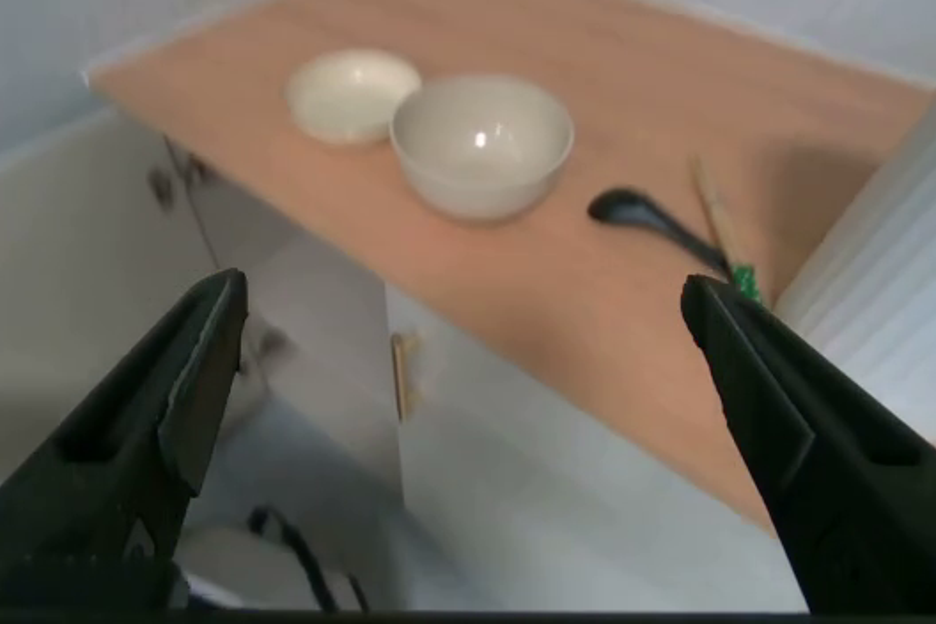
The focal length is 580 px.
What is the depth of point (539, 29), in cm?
72.3
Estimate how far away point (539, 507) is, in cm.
61.6
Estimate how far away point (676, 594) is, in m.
0.530
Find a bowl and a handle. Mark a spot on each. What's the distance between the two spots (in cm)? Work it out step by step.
Bowl: pixel (483, 128), depth ~ 51.5 cm
Handle: pixel (403, 341), depth ~ 55.2 cm
Gap across the image ~ 20.7 cm
Depth gap = 55.2 - 51.5 = 3.7 cm
Distance = sqrt(gap across the image**2 + depth gap**2) = sqrt(20.7**2 + 3.7**2) = 21.0 cm
